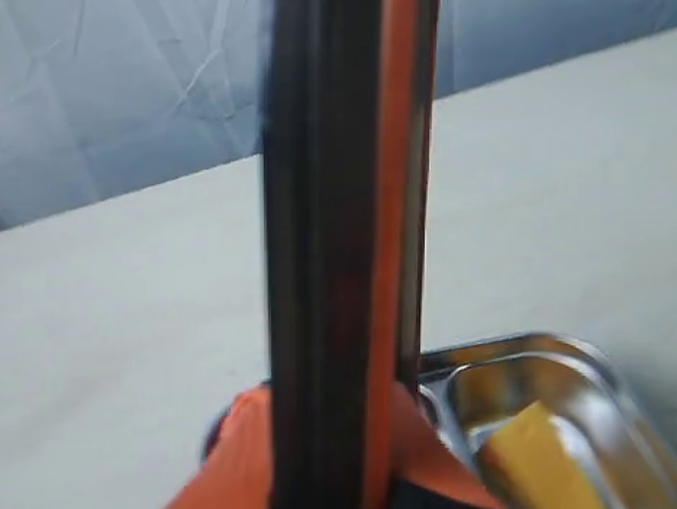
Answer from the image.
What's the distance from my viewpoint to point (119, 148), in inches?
27.8 inches.
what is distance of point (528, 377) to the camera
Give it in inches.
Roughly 16.1 inches from the viewpoint.
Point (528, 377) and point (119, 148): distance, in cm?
Looks like 47.3 centimeters.
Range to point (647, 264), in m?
About 0.517 meters.
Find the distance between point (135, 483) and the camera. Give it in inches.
It's about 16.8 inches away.
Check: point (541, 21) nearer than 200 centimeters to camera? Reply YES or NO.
YES.
